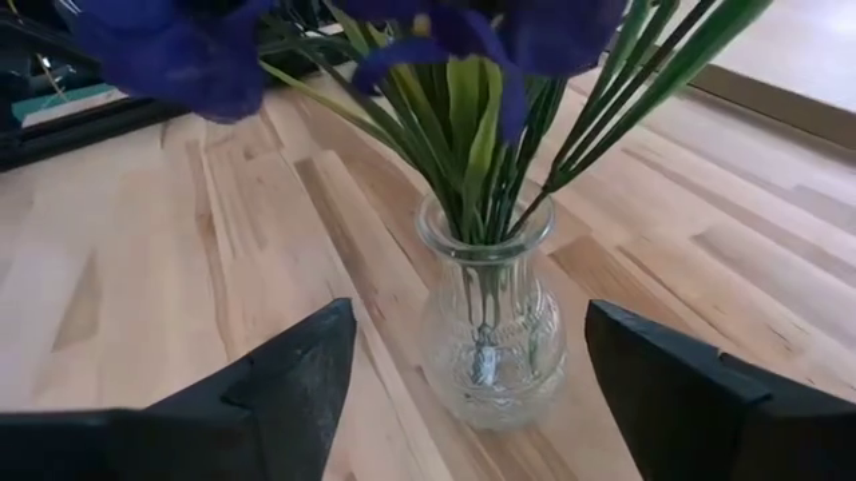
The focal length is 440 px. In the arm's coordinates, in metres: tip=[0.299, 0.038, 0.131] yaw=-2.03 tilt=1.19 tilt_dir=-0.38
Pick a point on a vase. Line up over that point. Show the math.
Vase: at (488, 333)
Going straight down, the gripper lands: below the image
Offset right in the image ≈ -0.001 m
Offset up in the image ≈ 0.038 m
Image right, in the arm's axes = (cos(yaw), sin(yaw)) = (cos(-2.03), sin(-2.03)) = (-0.443, -0.896)
Image up, in the arm's axes = (-sin(yaw), cos(yaw)) = (0.896, -0.443)
Move = offset right × image right + offset up × image up = -0.001 × (-0.443, -0.896) + 0.038 × (0.896, -0.443) = (0.034, -0.016) m
Target = tip + move = (0.299, 0.038) + (0.034, -0.016) = (0.333, 0.022) m
Distance to move = √(0.034² + (-0.016)²) = 0.038 m
Already lined up (within 0.02 m)? 0.038 ≥ 0.02, so no
